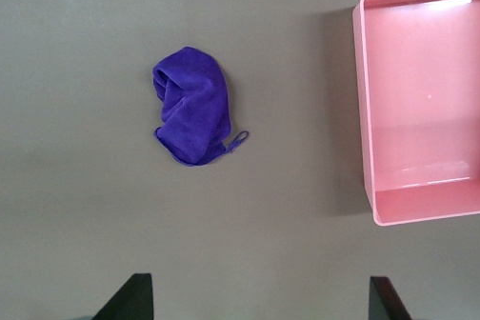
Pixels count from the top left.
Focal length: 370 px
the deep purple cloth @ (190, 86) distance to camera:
520 millimetres
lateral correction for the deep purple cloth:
left
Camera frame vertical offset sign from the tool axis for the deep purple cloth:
up
